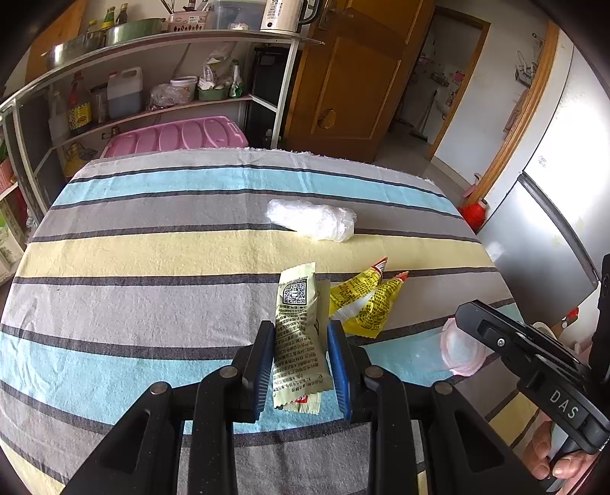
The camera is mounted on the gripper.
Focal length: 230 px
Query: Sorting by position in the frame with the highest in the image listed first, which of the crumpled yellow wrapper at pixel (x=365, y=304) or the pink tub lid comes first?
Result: the pink tub lid
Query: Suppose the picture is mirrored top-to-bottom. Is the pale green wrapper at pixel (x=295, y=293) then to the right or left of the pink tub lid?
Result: right
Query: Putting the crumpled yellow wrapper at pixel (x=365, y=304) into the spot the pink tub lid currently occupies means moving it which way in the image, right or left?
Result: left
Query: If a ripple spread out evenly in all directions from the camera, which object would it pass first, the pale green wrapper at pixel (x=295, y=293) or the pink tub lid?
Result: the pale green wrapper
